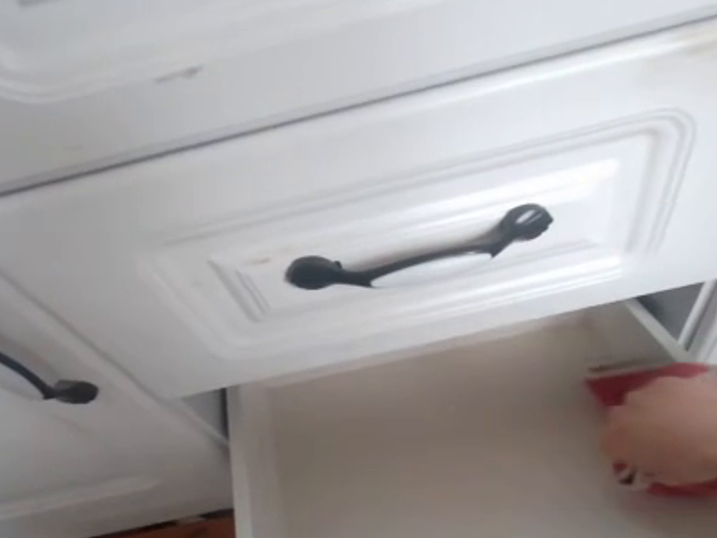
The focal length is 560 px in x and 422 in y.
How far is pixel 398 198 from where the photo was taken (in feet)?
0.93

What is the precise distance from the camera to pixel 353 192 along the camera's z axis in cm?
27.5

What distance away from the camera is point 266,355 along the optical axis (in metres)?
0.36

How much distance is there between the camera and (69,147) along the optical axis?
0.23 metres

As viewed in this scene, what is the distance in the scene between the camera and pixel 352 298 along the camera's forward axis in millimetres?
325

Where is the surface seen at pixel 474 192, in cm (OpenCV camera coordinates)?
(5.6, -4.7, 28.7)

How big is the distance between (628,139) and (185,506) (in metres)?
0.55

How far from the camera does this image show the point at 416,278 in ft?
0.93

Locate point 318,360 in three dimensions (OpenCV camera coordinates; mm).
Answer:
(-27, 85, 383)

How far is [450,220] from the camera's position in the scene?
0.29m

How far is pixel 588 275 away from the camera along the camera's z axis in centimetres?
35.2

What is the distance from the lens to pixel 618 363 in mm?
477

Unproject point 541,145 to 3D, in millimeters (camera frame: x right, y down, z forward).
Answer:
(83, -72, 274)
